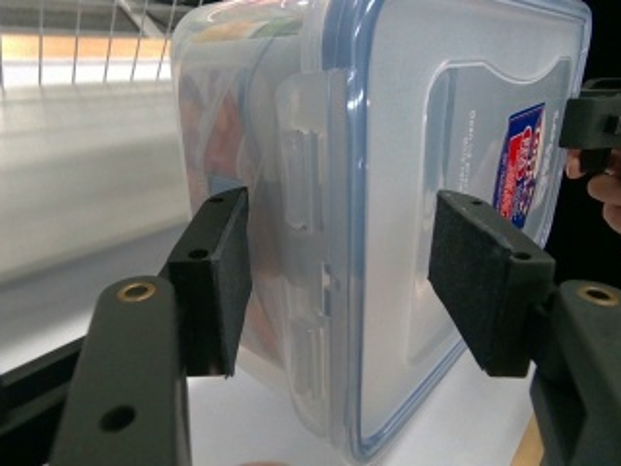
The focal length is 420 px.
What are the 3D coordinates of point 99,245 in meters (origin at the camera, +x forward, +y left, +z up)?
(0.277, 0.138, -0.008)

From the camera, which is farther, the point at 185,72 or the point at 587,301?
the point at 185,72

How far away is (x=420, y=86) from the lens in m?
0.109

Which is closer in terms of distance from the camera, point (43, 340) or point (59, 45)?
point (43, 340)

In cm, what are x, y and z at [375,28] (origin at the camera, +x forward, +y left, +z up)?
(8.9, -1.4, 4.4)

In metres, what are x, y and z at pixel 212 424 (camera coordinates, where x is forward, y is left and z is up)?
(0.241, 0.056, -0.110)

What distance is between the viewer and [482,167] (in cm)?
17.3

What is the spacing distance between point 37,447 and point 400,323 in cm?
10.6

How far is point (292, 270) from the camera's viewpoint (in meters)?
0.121

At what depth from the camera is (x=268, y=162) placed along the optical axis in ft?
0.379

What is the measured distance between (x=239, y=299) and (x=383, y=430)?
0.283 feet

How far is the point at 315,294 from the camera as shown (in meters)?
0.115

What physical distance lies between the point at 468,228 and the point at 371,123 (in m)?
0.033

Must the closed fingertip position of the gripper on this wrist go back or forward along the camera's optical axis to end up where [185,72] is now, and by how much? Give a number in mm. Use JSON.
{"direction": "forward", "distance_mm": 34}

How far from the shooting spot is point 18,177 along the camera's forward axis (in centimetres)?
27.4

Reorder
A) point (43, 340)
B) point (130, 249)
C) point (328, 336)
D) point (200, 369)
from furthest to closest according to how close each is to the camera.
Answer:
point (130, 249), point (43, 340), point (328, 336), point (200, 369)

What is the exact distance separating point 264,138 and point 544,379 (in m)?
0.085

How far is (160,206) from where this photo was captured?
316mm

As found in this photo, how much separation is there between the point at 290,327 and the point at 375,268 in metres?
0.036

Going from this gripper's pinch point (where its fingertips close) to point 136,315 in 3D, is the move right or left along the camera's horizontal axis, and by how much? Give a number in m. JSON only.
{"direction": "left", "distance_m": 0.035}

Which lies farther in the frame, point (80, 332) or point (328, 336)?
point (80, 332)

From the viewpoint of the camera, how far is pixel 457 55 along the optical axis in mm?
125

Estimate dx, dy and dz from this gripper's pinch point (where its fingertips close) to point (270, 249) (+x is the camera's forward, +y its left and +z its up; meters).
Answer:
(0.019, 0.018, -0.009)

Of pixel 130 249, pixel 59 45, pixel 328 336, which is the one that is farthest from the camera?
pixel 59 45

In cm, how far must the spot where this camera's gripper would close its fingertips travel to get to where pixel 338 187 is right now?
1.2

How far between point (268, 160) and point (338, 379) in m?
0.066

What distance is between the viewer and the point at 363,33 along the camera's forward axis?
87 millimetres
